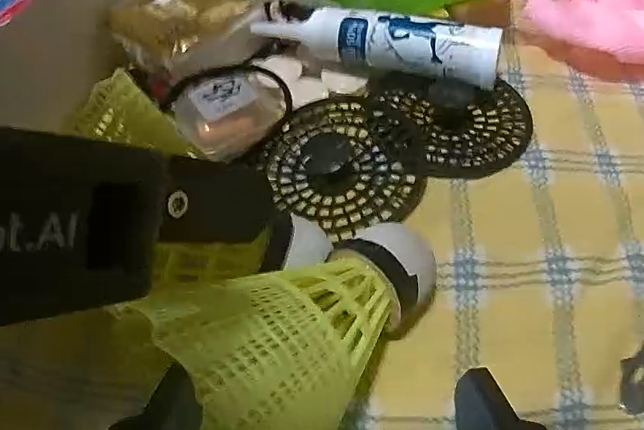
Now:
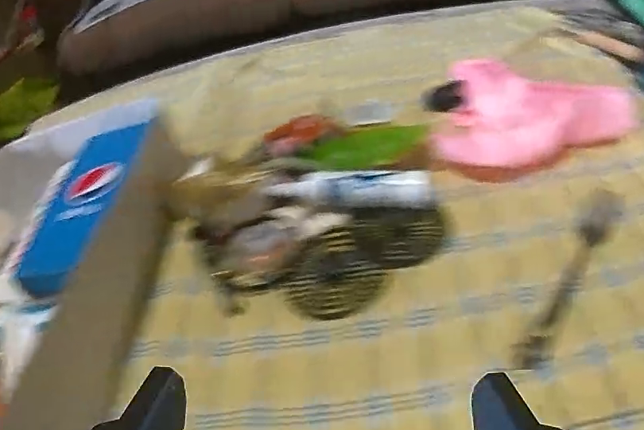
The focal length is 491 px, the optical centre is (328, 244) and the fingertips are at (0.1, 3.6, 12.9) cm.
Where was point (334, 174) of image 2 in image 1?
[357, 14]
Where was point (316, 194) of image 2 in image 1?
[325, 40]
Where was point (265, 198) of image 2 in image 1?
[246, 41]
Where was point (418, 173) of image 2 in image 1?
[488, 32]
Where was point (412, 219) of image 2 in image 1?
[473, 102]
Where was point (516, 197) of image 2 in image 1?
[632, 107]
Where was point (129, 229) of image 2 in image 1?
[34, 68]
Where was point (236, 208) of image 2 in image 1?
[199, 51]
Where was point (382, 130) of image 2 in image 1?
out of view
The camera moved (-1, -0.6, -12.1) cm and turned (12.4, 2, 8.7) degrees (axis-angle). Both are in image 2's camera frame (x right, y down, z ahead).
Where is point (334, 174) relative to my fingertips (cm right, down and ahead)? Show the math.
Same point in image 1: (357, 14)
Lens distortion: too large to triangulate
Estimated depth ≈ 31.7 cm
Right of the camera = (x - centre x) × depth / focal length = (334 - 328) × 31.7 / 491 = 0.4 cm
Down from the camera = (y - centre y) × depth / focal length = (174 - 244) × 31.7 / 491 = -4.5 cm
Offset = (right, down, depth) - fingertips = (0.4, -4.5, 31.7) - (0.1, 3.6, 12.9) = (0.3, -8.1, 18.8) cm
Between the fingers? no
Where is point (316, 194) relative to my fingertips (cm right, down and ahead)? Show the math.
Same point in image 1: (325, 40)
Lens distortion: too large to triangulate
Estimated depth ≈ 31.7 cm
Right of the camera = (x - centre x) × depth / focal length = (316 - 328) × 31.7 / 491 = -0.8 cm
Down from the camera = (y - centre y) × depth / focal length = (194 - 244) × 31.7 / 491 = -3.2 cm
Offset = (right, down, depth) - fingertips = (-0.8, -3.2, 31.7) - (0.1, 3.6, 12.9) = (-0.9, -6.8, 18.8) cm
Between the fingers? no
